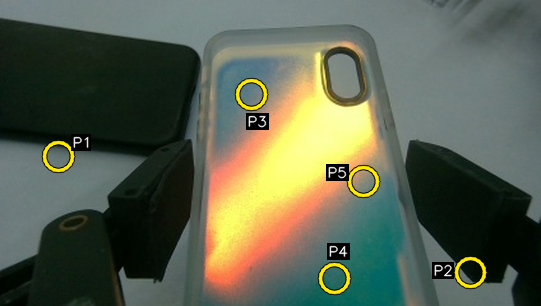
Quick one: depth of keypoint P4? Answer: 7.6 cm.
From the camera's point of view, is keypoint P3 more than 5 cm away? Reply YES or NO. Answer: YES.
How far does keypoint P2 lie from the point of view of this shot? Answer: 7.3 cm.
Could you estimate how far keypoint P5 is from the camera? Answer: 8.7 cm.
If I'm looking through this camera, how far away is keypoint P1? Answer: 14.2 cm.
